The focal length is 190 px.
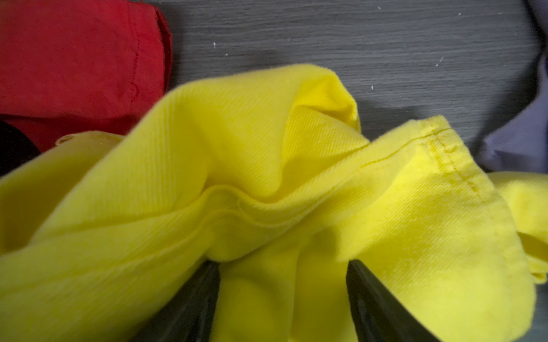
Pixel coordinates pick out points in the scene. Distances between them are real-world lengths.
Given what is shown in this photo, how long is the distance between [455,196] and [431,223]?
0.021m

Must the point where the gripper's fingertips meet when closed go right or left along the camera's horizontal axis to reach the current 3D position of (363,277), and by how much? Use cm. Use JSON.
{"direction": "right", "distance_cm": 3.4}

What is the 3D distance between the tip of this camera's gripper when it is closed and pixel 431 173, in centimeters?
9.6

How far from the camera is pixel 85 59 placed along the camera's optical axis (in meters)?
0.112

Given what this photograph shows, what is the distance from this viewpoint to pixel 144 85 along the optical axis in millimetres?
124

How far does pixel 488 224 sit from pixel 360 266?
0.074 metres

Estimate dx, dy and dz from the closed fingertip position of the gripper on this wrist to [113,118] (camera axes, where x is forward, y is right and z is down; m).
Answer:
(0.027, -0.106, -0.078)

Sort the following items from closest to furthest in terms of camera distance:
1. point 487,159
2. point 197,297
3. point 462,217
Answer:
point 197,297 < point 462,217 < point 487,159

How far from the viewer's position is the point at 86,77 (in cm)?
11.3

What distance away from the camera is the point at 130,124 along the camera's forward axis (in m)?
0.126

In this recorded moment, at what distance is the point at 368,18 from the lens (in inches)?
6.01

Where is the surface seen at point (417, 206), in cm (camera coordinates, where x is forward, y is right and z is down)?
(10.0, 7.2, 2.1)

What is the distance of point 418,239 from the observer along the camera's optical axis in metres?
0.094

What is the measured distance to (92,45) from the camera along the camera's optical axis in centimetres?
11.3

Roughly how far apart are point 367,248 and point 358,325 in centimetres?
3.0

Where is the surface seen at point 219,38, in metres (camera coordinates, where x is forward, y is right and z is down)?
(0.150, -0.047, -0.093)

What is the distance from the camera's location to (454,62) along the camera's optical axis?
0.150 m

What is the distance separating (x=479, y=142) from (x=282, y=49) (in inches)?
6.49

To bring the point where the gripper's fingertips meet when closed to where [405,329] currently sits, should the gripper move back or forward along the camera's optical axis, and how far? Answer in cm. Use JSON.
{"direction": "back", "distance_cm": 3.9}

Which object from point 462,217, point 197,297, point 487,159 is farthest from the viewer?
point 487,159

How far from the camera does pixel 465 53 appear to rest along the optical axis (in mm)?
151

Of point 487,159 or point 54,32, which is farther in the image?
point 487,159

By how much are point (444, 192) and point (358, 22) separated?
0.435ft

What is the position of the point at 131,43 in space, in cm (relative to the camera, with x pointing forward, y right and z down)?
(12.0, -9.3, -7.2)

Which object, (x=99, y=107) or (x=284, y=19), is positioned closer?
(x=99, y=107)

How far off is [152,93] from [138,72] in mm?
14
